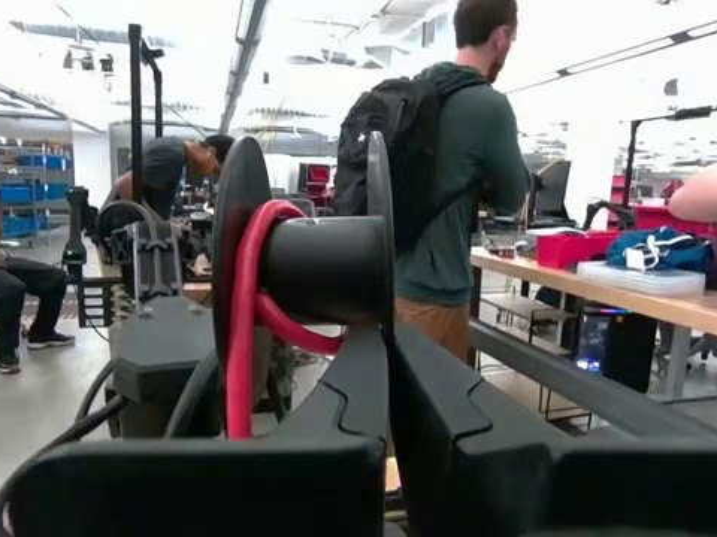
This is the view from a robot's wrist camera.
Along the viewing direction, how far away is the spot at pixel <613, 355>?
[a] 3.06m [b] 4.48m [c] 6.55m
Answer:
a
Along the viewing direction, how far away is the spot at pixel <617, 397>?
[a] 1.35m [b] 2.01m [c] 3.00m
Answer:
a
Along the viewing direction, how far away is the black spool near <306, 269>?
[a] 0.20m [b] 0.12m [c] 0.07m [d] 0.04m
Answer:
b
